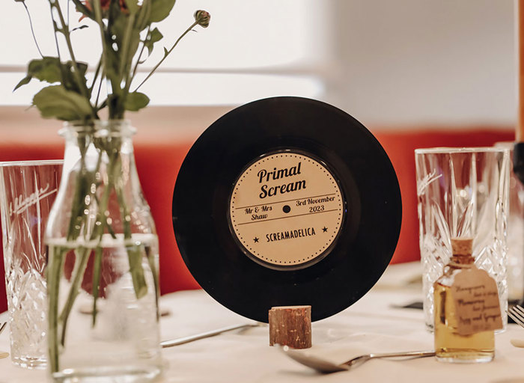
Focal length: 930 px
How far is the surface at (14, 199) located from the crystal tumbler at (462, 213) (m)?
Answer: About 0.350 meters.
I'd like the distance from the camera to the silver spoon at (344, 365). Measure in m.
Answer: About 0.654 meters.
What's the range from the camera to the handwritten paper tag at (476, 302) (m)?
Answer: About 0.650 meters.
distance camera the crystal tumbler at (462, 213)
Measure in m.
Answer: About 0.744 meters.
